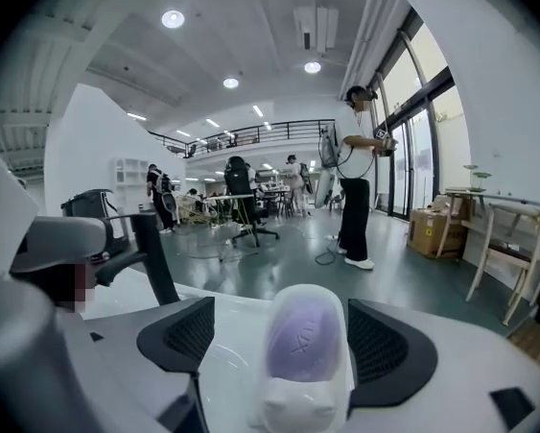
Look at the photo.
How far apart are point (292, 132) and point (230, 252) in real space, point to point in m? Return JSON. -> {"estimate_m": 5.44}
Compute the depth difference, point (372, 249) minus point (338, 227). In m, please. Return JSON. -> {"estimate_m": -1.08}
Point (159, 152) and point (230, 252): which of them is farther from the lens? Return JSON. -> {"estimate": "point (159, 152)"}
